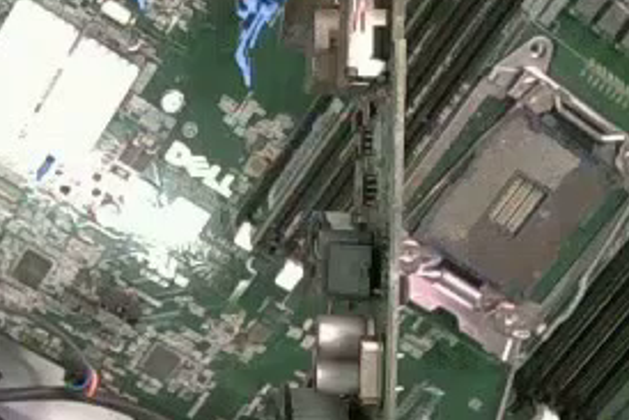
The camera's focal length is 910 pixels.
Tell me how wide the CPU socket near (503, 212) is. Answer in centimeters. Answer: Roughly 7.9 cm.
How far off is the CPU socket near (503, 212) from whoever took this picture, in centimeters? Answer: Roughly 34.2 cm.
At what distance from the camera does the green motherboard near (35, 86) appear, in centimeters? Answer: Roughly 33.4 cm.
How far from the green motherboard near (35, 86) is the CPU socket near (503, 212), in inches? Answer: Roughly 7.1 in.
